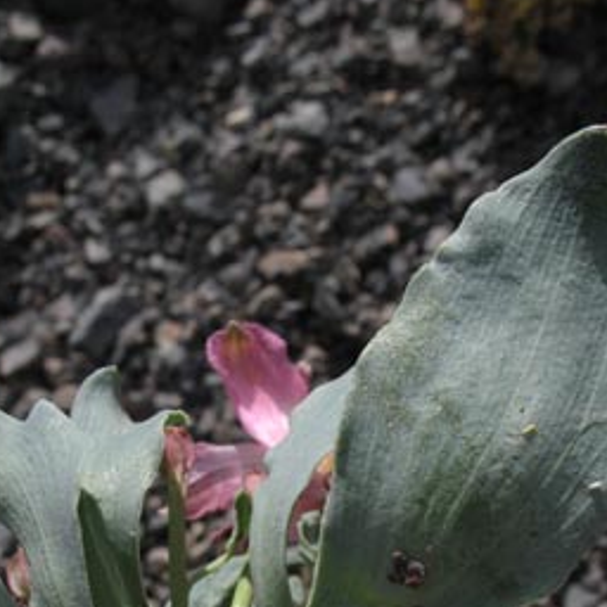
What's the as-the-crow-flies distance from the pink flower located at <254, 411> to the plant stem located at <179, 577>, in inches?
About 1.4 inches
